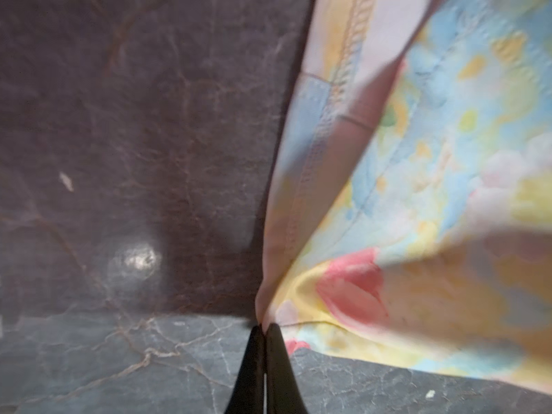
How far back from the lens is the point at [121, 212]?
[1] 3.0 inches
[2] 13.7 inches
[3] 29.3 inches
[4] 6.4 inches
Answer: [1] 3.0 inches
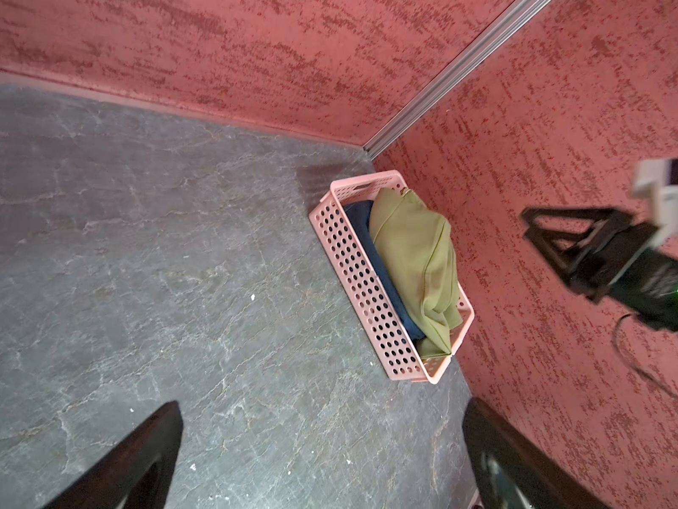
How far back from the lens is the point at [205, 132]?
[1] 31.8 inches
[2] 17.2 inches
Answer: [2] 17.2 inches
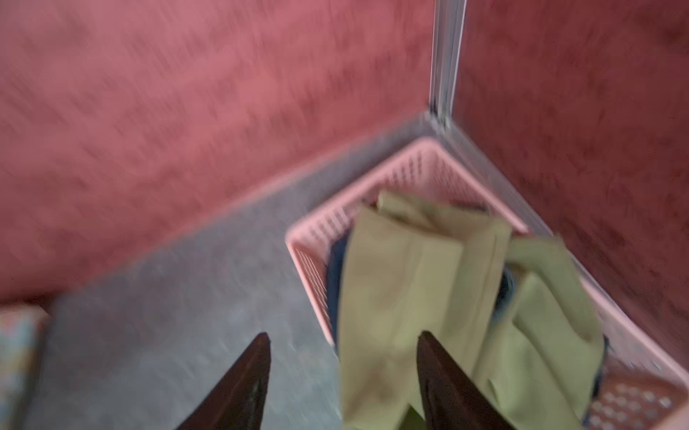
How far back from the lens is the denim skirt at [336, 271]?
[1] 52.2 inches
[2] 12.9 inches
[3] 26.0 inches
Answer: [2] 12.9 inches
